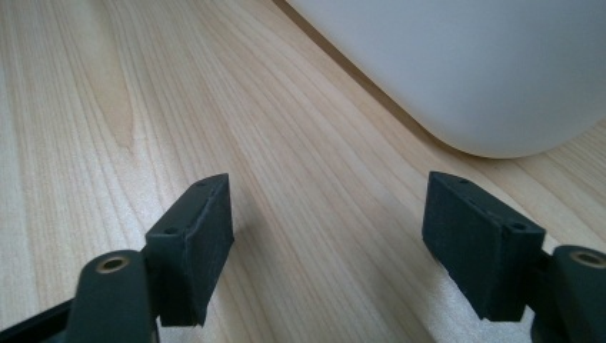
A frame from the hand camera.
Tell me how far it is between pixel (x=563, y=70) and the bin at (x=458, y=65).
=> Estimated: 25 mm.
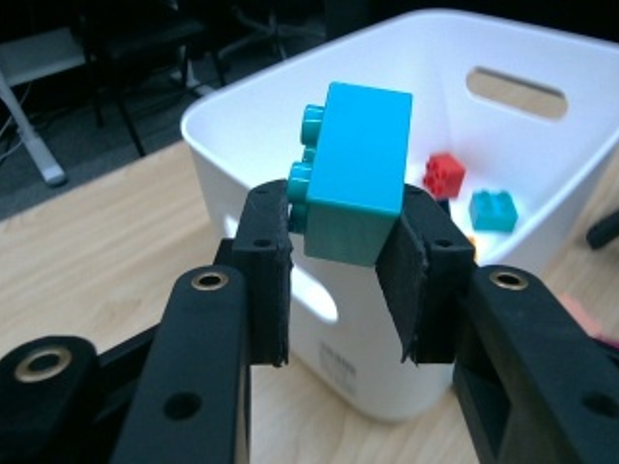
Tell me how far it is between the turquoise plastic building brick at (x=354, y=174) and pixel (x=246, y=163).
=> Estimated: 195 mm.
